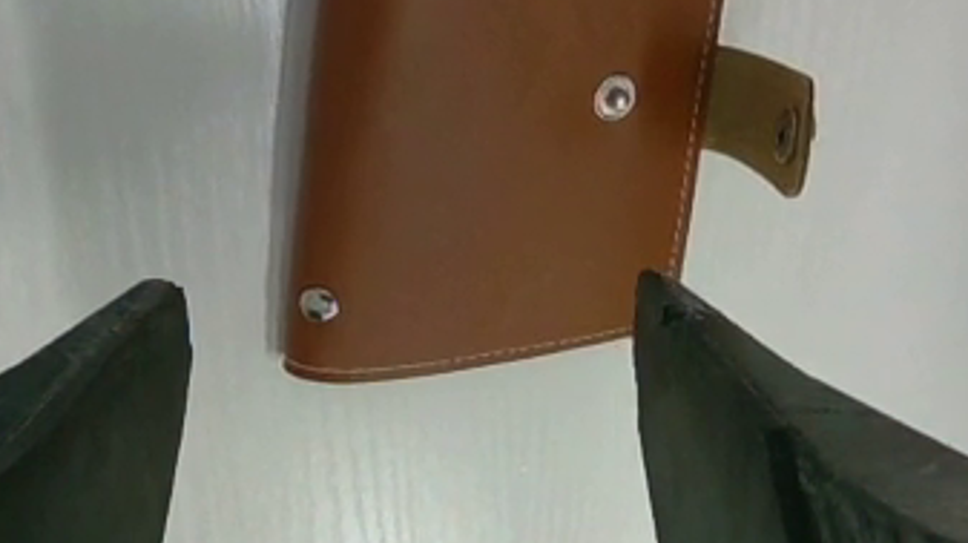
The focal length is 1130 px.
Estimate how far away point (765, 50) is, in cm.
23.3
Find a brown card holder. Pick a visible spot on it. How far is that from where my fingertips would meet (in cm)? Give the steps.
Where the fingertips would meet: pixel (406, 307), depth ≈ 14.9 cm
Brown card holder: pixel (515, 87), depth ≈ 19.6 cm
Forward = object depth − fingertip depth = 19.6 − 14.9 = 4.7 cm
Right of the fingertips ≈ 1.9 cm
Down from the fingertips ≈ -3.2 cm
Total distance = √(forward² + right² + down²) = √(4.7² + 1.9² + (-3.2)²) = 6.0 cm
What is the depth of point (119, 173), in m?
0.183
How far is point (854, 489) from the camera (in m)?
0.079
